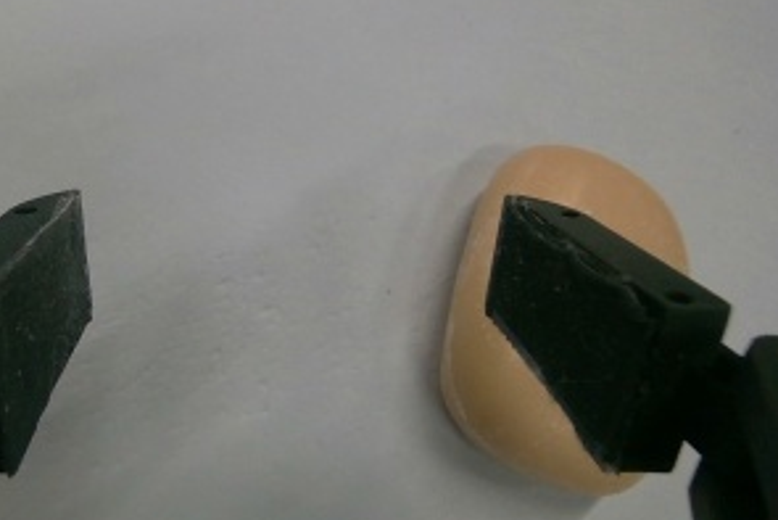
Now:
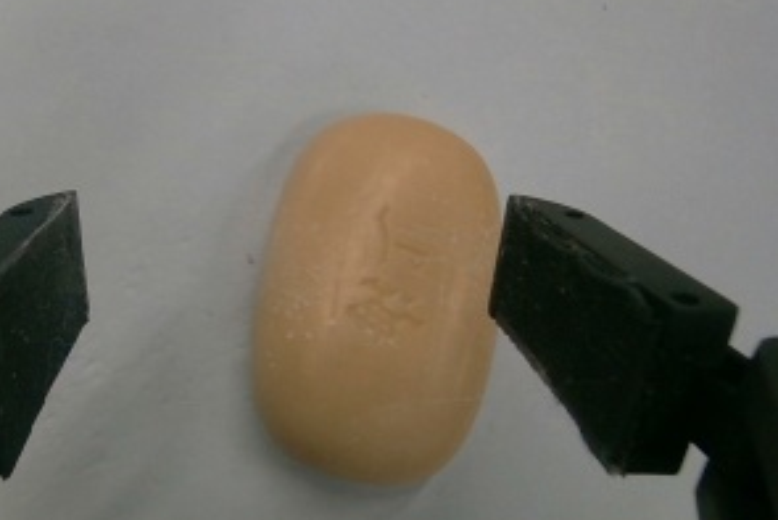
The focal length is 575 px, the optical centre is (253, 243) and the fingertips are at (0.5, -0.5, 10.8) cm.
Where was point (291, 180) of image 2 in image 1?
[487, 196]
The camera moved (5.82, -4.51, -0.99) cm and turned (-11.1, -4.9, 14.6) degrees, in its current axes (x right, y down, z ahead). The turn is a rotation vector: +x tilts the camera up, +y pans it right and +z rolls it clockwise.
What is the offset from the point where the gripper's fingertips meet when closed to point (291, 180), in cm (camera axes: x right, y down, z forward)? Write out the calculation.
In image 1: (487, 196)
Lens distortion: small
With the camera's turn undone = (487, 196) rotated by (11.1, 4.9, -14.6) degrees = (523, 7)
Parallax in x = 523 - 291 = 232 px
Pixels from centre = 523 - 253 = 270 px
Depth = (focal length * move right - pixels from centre * move ahead) / parallax = (575 * 5.82 - 270 * (-0.99)) / 232 = (3346.5 - (-267.3)) / 232 = 3613.8 / 232 = 15.6 cm
Right of the camera = (x - centre x) * depth / focal length = (291 - 253) * 15.6 / 575 = 1.0 cm
Down from the camera = (y - centre y) * depth / focal length = (180 - 243) * 15.6 / 575 = -1.7 cm
From the fingertips = (right, down, depth) - fingertips = (1.0, -1.7, 15.6) - (0.5, -0.5, 10.8) = (0.5, -1.2, 4.8) cm
Between the fingers? no
